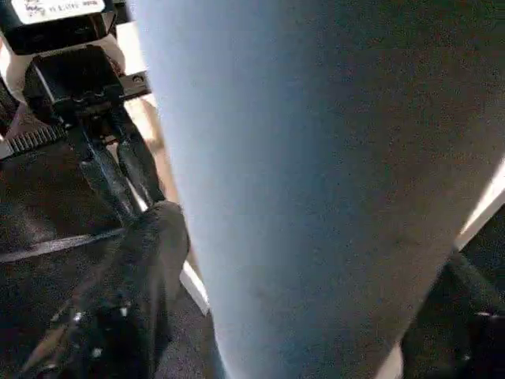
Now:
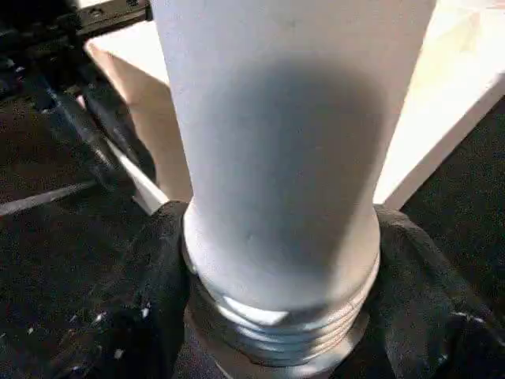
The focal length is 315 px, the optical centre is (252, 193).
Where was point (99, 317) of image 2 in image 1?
on the gripper
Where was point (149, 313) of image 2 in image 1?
on the gripper
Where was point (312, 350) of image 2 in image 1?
out of view
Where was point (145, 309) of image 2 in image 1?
on the gripper
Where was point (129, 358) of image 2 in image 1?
on the gripper
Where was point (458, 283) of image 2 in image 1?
on the gripper
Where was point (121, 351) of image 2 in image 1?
on the gripper
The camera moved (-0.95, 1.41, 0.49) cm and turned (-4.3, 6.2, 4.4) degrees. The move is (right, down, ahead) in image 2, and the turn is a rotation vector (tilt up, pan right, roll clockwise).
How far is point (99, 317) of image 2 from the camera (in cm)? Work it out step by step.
Same point in image 1: it moves with the camera, so can't triangulate
Depth by eye ~ 5.8 cm
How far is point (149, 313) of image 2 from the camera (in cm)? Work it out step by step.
Same point in image 1: it moves with the camera, so can't triangulate
Depth by eye ~ 6.1 cm
